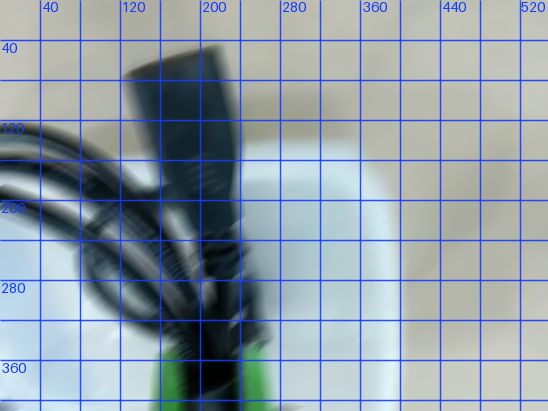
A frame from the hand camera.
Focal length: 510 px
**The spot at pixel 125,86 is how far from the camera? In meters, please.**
0.369 metres

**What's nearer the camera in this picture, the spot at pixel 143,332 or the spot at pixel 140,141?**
the spot at pixel 140,141

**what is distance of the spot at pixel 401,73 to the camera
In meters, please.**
0.326 metres

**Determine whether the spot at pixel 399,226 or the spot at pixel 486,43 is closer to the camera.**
the spot at pixel 486,43

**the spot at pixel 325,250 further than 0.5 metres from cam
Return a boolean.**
false

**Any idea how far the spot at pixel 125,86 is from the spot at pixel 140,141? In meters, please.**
0.045 metres

